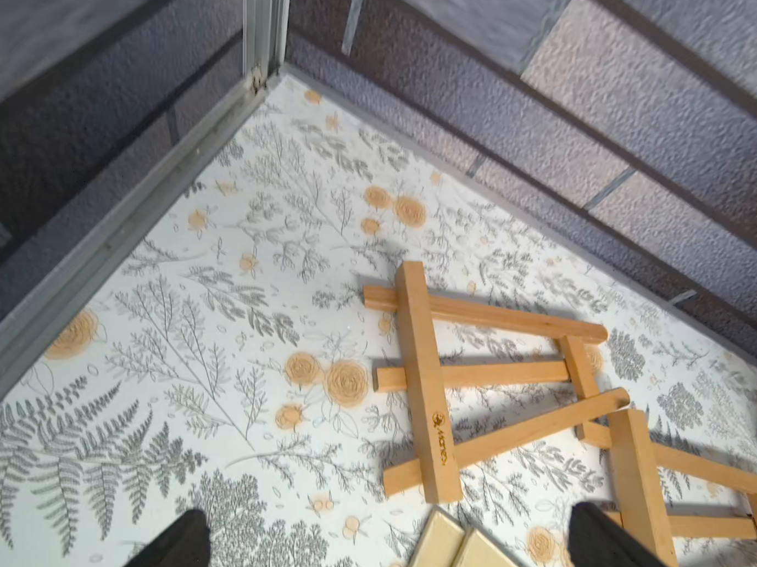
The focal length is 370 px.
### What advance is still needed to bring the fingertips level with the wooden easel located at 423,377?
18.6 centimetres

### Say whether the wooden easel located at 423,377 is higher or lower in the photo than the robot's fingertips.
higher

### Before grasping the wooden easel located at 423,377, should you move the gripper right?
yes

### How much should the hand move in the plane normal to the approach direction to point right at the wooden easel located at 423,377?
3.3 centimetres to the right, 9.6 centimetres down

